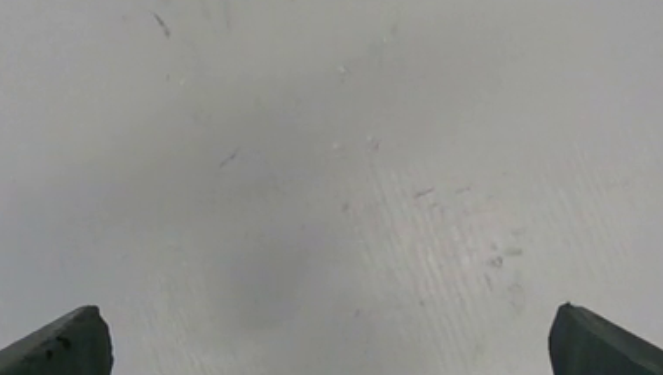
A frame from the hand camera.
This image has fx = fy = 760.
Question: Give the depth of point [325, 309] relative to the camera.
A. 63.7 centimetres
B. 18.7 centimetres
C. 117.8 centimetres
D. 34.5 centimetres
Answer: D. 34.5 centimetres

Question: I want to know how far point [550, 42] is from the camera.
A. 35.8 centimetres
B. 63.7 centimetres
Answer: A. 35.8 centimetres

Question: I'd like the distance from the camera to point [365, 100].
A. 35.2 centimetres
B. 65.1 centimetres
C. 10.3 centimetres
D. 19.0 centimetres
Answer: A. 35.2 centimetres

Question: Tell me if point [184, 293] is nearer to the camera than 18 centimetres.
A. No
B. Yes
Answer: A. No

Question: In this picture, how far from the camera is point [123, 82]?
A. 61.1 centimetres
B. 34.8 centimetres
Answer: B. 34.8 centimetres

